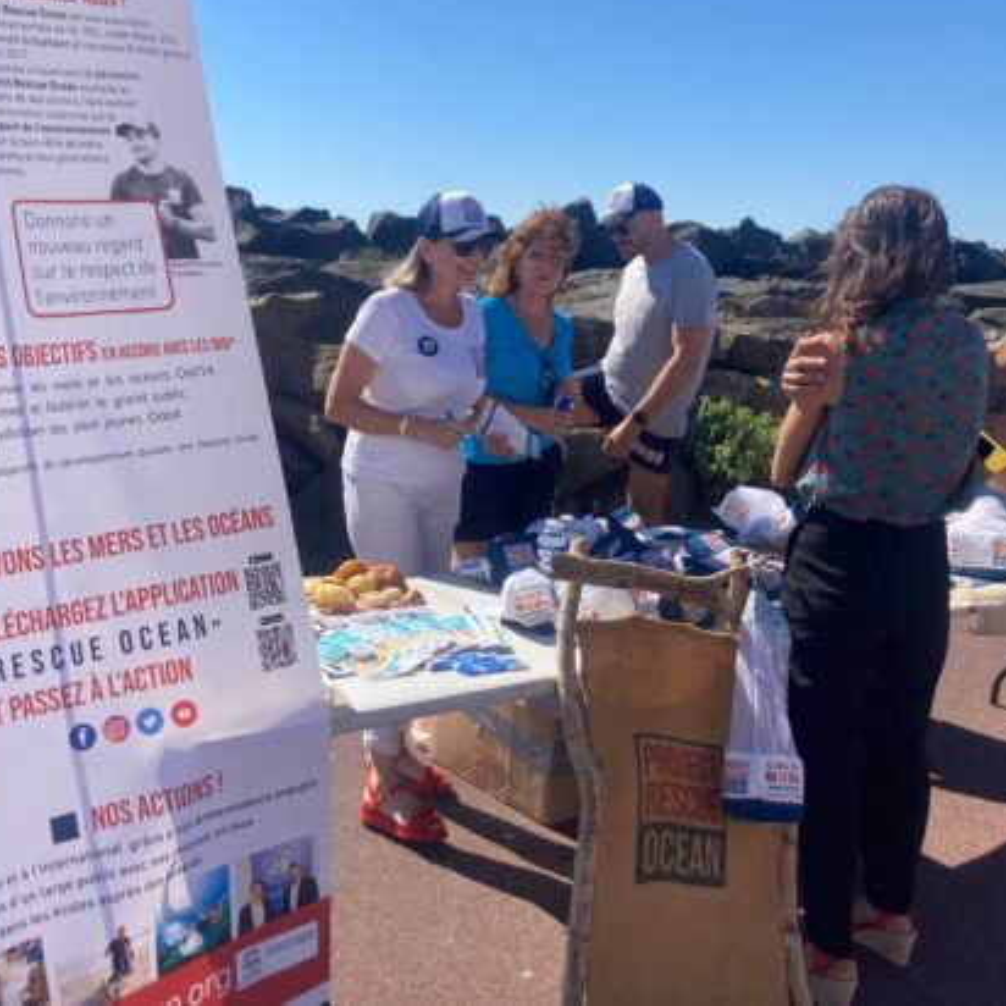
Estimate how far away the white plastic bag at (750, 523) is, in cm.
363.1
